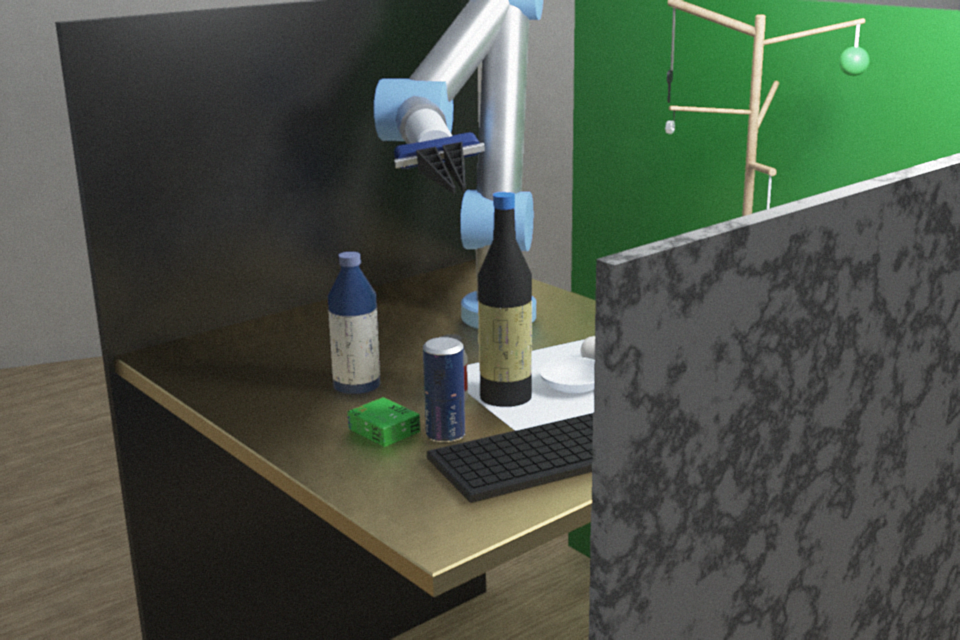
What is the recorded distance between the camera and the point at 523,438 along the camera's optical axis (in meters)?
1.512

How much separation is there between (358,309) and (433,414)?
220 millimetres

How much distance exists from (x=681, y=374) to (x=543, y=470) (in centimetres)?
46.8

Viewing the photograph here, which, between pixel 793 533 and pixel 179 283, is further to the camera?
pixel 179 283

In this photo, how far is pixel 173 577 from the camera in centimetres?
203.3

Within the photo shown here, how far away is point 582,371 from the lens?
5.693ft

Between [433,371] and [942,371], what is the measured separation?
2.020ft

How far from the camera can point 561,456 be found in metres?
1.463

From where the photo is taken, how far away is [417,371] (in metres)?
1.771

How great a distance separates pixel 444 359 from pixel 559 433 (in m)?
0.182

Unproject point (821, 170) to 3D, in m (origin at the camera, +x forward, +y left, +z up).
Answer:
(1.966, -0.581, 0.254)

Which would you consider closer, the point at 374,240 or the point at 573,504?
the point at 573,504

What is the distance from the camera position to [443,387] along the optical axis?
1508 mm

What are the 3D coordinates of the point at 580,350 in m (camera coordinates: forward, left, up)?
(1.777, -0.154, -0.047)

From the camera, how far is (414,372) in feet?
5.799

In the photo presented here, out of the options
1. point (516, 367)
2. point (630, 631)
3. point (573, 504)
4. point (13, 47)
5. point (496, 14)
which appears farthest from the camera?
point (13, 47)

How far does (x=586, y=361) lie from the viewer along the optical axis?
1.738 metres
